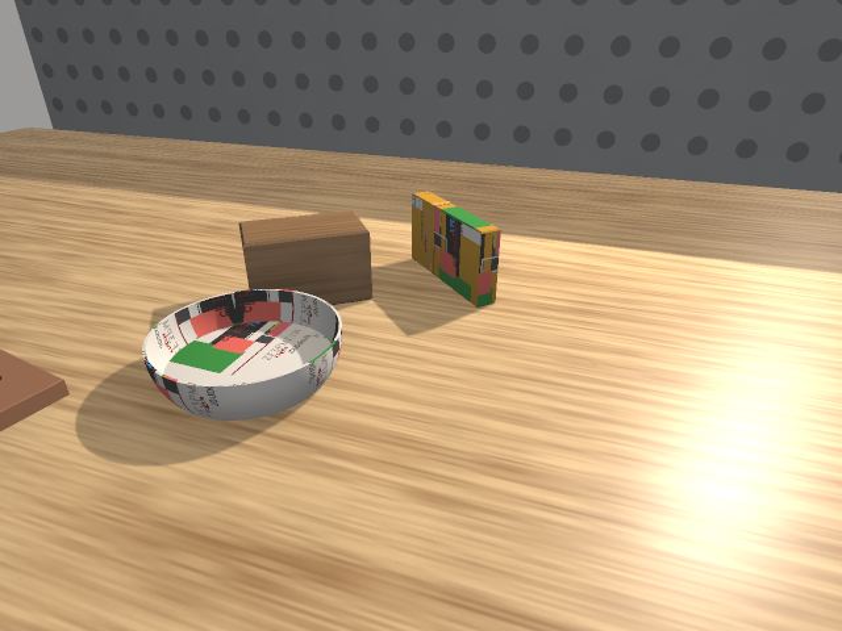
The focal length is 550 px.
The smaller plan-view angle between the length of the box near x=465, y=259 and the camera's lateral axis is 62°.
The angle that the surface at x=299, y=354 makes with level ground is 0°.
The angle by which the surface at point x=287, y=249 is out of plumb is 1°.
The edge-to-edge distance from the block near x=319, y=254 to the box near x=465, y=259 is 45 mm.
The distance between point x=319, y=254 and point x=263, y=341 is 61 mm.
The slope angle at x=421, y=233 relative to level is 90°.
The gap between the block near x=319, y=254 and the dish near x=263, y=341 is 12 mm.
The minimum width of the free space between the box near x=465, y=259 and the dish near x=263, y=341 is 90 mm.
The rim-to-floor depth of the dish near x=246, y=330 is 18 mm.
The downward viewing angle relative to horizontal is 29°.
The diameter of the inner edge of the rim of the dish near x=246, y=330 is 88 mm.
